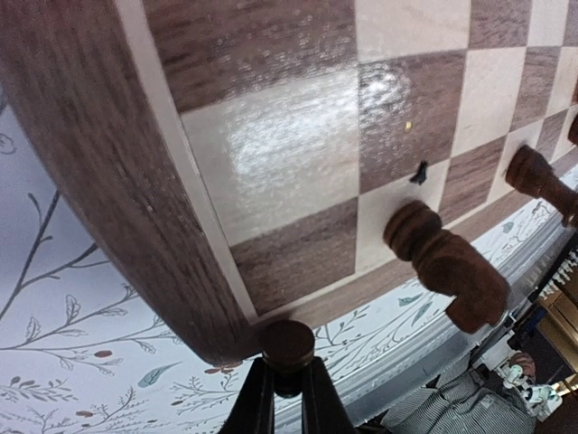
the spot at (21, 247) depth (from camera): 65 millimeters
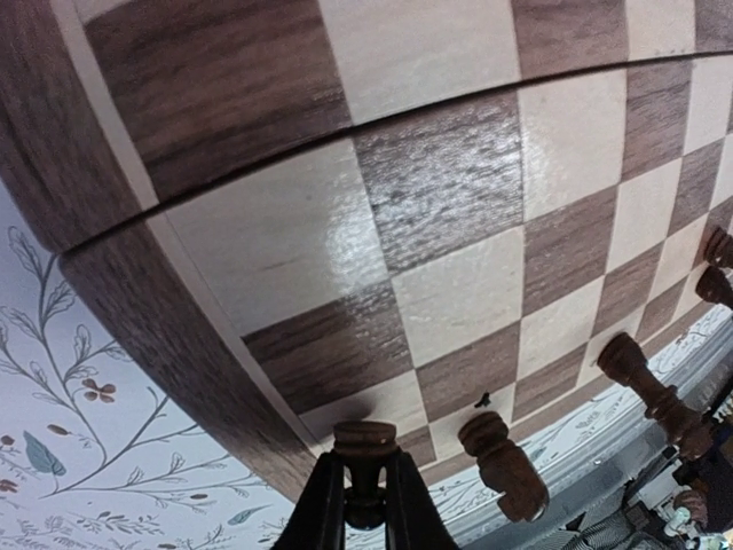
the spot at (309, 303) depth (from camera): 71 millimeters
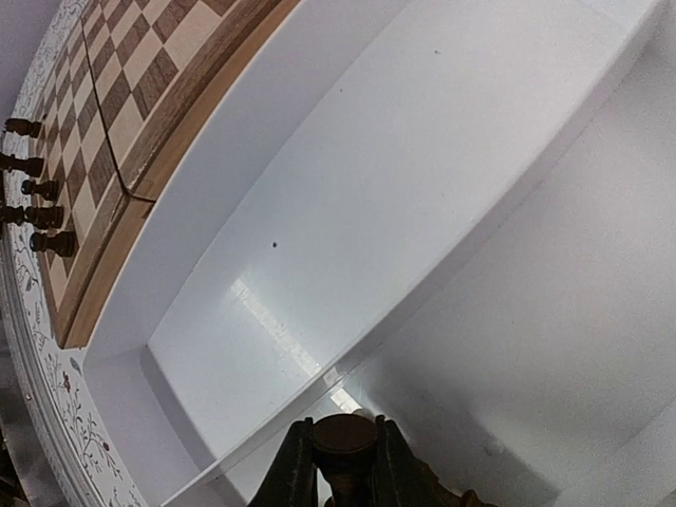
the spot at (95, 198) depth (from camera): 164 millimeters
